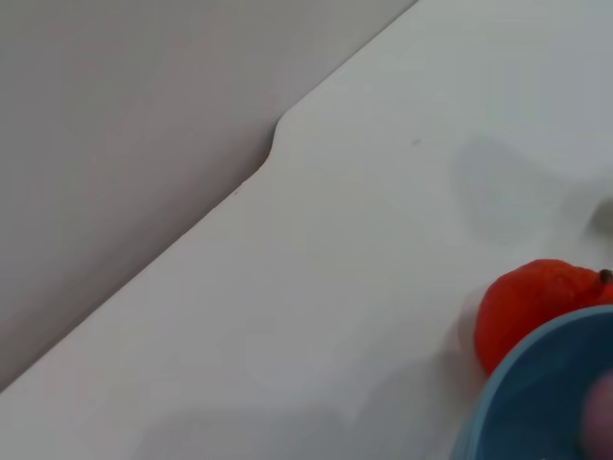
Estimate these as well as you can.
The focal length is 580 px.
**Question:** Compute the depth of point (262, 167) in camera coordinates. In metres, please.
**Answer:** About 0.419 m.

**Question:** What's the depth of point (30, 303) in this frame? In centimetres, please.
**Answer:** About 33.9 cm.

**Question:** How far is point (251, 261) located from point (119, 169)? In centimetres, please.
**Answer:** About 9.6 cm.

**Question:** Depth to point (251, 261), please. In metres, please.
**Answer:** About 0.367 m.

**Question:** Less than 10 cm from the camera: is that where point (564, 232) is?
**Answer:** Nope.

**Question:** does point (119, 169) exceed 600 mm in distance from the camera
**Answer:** Nope.

